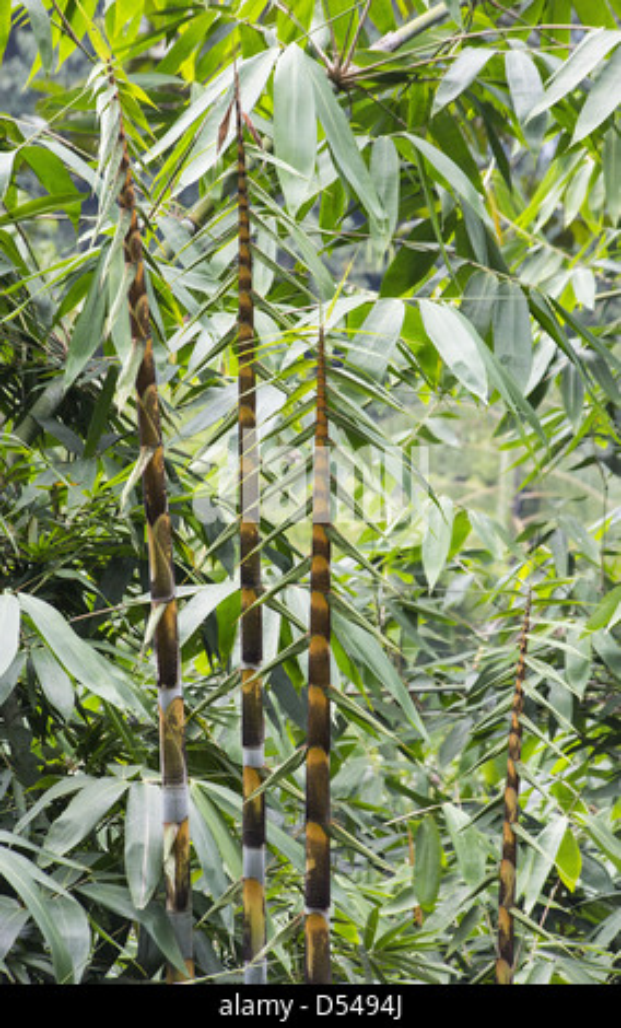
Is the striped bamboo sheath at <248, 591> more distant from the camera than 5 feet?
yep

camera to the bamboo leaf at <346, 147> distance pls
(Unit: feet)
9 feet

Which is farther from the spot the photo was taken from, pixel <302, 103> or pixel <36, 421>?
pixel <36, 421>

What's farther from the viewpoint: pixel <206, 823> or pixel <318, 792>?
pixel <206, 823>

